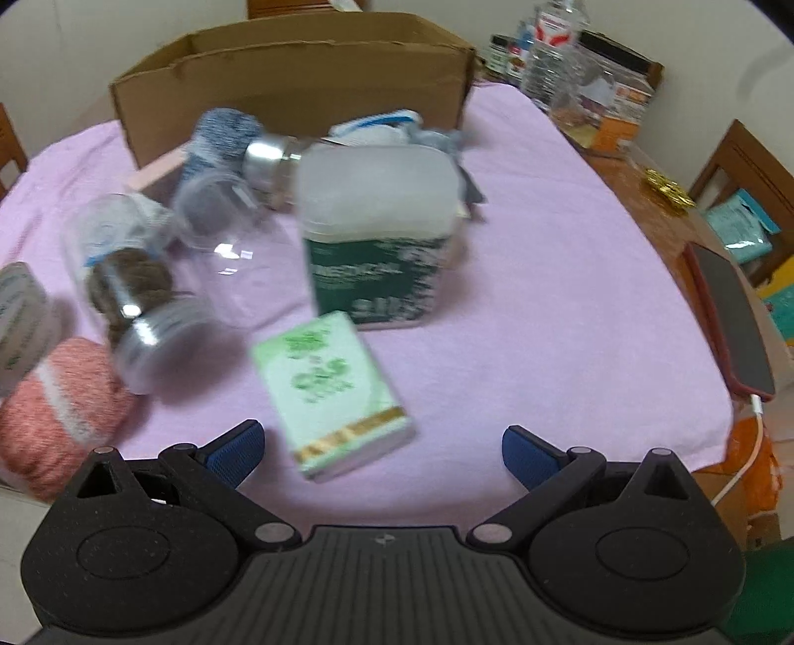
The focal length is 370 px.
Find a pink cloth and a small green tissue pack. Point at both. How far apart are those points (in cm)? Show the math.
Pink cloth: pixel (563, 330), depth ≈ 19.7 cm
Small green tissue pack: pixel (340, 413), depth ≈ 14.0 cm
Difference in the image plane ≈ 12.6 cm
Depth difference = 19.7 - 14.0 = 5.7 cm
Total distance = √(difference in the image plane² + depth difference²) = √(12.6² + 5.7²) = 13.8 cm
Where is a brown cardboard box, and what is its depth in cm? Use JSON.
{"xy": [307, 72], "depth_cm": 21.4}
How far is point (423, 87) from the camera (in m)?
0.239
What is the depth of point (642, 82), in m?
0.256
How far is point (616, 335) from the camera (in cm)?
19.8
